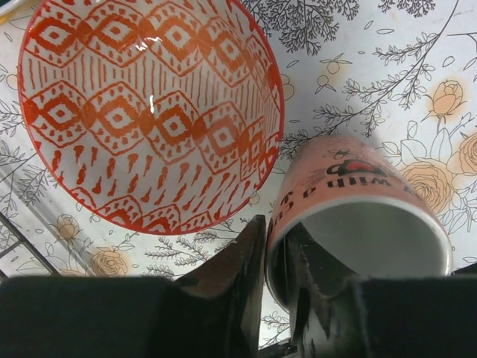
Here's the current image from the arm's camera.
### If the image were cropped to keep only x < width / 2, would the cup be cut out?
yes

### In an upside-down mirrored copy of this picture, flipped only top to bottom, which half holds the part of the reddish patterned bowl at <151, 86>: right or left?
left

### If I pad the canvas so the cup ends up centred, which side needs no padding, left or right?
left

